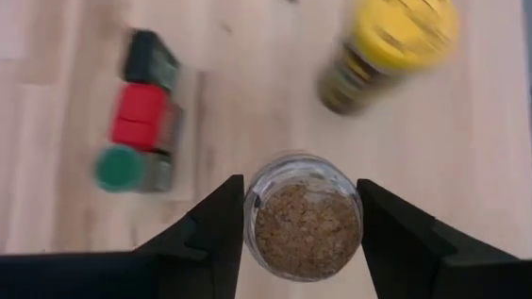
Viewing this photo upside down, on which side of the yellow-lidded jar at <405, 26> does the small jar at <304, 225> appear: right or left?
Right.
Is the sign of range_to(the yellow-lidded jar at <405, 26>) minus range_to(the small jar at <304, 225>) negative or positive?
Positive.
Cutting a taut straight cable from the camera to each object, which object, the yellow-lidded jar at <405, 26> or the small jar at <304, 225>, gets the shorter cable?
The small jar.
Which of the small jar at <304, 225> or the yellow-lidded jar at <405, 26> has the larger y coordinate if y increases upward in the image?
The yellow-lidded jar.
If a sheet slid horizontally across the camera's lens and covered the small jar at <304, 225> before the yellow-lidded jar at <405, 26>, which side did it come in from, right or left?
Left.
